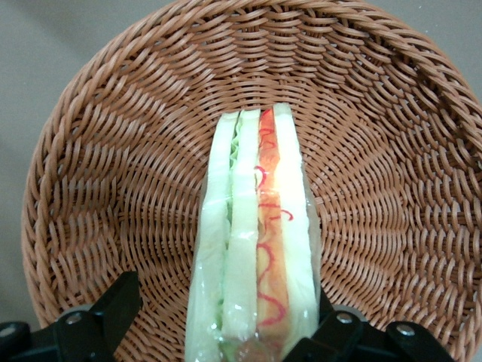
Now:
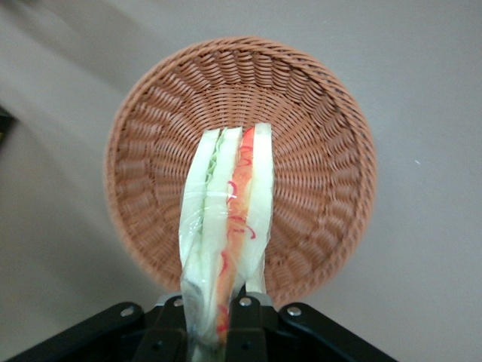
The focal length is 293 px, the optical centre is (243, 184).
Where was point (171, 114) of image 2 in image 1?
[166, 106]
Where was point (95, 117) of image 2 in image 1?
[23, 91]
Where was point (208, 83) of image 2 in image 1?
[239, 65]
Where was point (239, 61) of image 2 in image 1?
[306, 35]
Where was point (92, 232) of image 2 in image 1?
out of view
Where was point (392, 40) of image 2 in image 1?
out of view
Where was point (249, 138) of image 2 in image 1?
moved
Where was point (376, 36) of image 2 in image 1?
out of view
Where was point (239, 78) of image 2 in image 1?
[290, 65]
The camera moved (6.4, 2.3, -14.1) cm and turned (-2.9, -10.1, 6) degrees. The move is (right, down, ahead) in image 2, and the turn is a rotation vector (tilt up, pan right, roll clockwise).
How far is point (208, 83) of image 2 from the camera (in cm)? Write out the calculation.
Match in image 1: (239, 65)
Lens distortion: small
Corrected for the turn = (239, 65) rotated by (2.9, 10.1, -6) degrees = (278, 44)
Parallax in x = 278 − 208 = 70 px
Pixels from centre = 278 − 243 = 35 px
Depth = (focal length × move right − pixels from centre × move ahead) / parallax = (293 × 6.4 − 35 × (-14.1)) / 70 = (1875.2 − (-493.5)) / 70 = 2368.7 / 70 = 33.8 cm
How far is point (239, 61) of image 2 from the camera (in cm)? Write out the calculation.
Match in image 1: (306, 35)
Lens distortion: small
Corrected for the turn = (306, 35) rotated by (2.9, 10.1, -6) degrees = (347, -2)
Parallax in x = 347 − 239 = 108 px
Pixels from centre = 347 − 243 = 104 px
Depth = (focal length × move right − pixels from centre × move ahead) / parallax = (293 × 6.4 − 104 × (-14.1)) / 108 = (1875.2 − (-1466.4)) / 108 = 3341.6 / 108 = 30.9 cm
